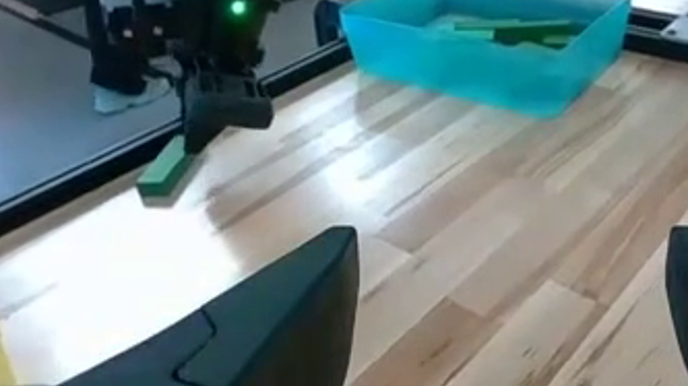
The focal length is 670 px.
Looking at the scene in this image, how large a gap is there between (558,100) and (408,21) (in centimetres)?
25.8

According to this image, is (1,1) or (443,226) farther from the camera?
(1,1)

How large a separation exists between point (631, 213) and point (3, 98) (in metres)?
3.157

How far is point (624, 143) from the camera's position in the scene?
524 mm

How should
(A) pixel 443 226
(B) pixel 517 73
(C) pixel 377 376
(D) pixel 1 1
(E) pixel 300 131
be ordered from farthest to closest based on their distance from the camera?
(D) pixel 1 1 → (E) pixel 300 131 → (B) pixel 517 73 → (A) pixel 443 226 → (C) pixel 377 376

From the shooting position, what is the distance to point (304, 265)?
0.297 ft

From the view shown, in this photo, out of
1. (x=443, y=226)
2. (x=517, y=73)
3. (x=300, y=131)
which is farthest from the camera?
(x=300, y=131)

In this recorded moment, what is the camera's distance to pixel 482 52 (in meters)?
0.586

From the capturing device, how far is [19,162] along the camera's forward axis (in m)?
2.606

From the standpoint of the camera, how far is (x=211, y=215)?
538mm

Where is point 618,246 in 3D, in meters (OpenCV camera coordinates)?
(0.182, 0.036, 0.426)

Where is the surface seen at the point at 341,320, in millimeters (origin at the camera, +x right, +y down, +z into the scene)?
(0, 18, 96)

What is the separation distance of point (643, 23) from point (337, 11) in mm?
344

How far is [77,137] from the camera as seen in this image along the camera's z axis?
2.697 meters

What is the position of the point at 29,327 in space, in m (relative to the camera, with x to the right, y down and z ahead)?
(-0.195, 0.084, 0.468)

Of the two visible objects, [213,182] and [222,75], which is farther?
[213,182]

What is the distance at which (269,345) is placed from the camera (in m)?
0.071

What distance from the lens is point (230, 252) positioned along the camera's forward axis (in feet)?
1.623

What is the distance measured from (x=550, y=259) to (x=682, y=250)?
1.139 feet

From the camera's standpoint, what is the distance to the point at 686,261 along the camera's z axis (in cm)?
9.2

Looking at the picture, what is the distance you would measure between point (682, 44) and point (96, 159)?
0.558m
